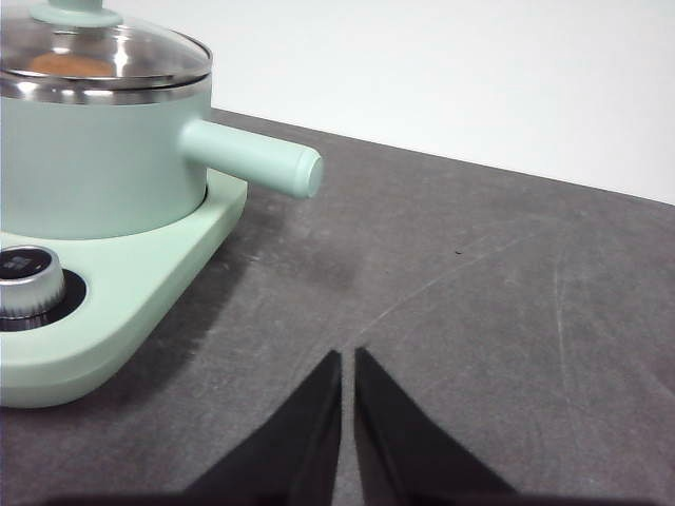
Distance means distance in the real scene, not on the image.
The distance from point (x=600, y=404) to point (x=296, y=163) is 0.252 meters.
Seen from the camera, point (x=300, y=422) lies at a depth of 0.085 meters.
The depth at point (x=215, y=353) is 0.293 meters.
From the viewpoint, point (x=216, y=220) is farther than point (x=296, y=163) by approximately 0.055 meters.
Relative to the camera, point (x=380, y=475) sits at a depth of 0.085 meters.
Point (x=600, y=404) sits 0.316 meters from the camera.
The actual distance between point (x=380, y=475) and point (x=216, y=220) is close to 0.266 meters.
